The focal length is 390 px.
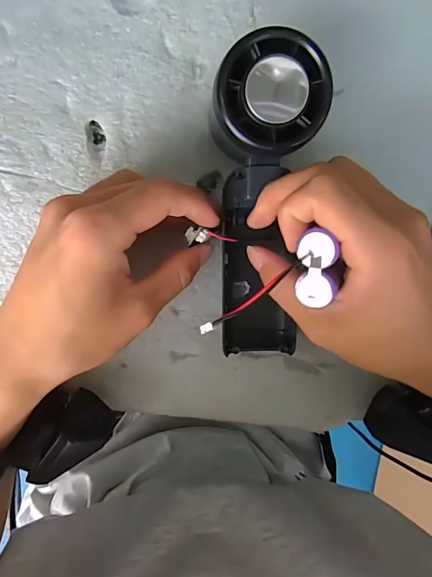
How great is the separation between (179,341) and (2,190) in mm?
137

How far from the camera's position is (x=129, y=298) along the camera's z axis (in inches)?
7.02

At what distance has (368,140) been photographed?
0.243 metres

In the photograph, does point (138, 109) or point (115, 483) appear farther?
point (115, 483)

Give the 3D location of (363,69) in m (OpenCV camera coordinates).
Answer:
(0.090, -0.133, 0.237)

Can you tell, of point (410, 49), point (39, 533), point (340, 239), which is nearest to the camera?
point (340, 239)

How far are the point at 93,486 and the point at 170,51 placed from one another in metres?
0.348

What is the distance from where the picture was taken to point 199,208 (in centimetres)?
19.2

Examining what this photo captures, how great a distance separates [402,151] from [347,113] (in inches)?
1.68

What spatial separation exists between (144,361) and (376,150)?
19.5cm

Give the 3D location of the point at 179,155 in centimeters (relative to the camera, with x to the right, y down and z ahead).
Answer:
(-2.2, -8.0, 23.1)

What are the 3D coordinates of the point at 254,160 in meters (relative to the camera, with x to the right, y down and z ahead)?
(0.020, -0.068, 0.207)

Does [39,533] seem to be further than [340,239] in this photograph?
Yes

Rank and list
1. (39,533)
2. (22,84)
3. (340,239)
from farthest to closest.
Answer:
1. (39,533)
2. (22,84)
3. (340,239)

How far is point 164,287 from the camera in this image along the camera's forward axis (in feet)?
0.629

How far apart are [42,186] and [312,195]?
0.155 meters

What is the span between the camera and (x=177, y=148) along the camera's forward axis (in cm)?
23.0

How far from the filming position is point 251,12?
22.1 centimetres

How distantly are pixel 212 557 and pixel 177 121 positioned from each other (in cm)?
26.3

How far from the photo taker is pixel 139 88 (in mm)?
222

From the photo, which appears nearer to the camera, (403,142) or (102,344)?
(102,344)

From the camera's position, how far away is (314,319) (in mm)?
192

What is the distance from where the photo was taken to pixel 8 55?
0.209m
